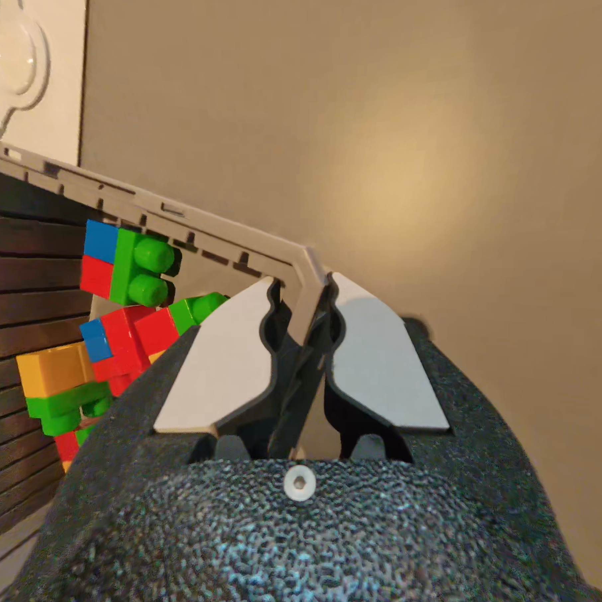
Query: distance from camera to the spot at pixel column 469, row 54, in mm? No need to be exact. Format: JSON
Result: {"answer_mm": 164}
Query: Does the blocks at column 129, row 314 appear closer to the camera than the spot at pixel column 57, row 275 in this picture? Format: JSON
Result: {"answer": true}
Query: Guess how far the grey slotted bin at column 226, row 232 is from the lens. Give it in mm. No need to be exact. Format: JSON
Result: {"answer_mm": 127}
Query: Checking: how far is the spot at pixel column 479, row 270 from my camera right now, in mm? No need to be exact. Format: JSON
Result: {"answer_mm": 178}
